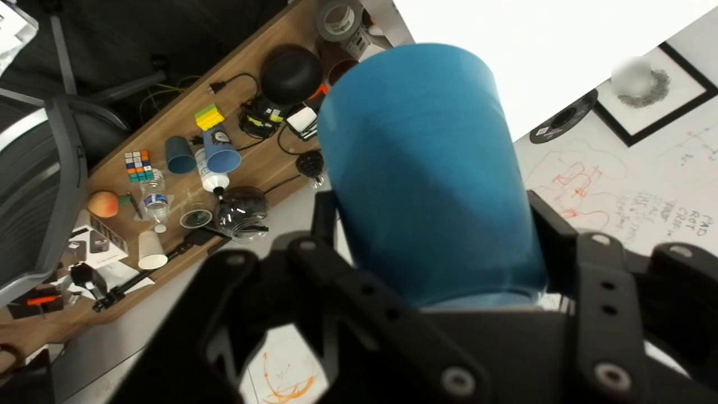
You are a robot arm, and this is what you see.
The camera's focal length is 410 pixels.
what is distance of the chair at 51,196 to the camera
(in millimeters) Reply in plain English.
=> The camera sees the chair at 51,196 at a depth of 872 mm.
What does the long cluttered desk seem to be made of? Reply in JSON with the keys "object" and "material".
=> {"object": "desk", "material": "wood"}
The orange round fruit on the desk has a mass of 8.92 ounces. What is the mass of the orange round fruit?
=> 8.92 ounces
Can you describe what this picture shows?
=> A black gripper holds a blue cup up close to the camera, with a cluttered desk, an office chair and a whiteboard with drawings and writing in the background.
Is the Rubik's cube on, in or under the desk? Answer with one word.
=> On
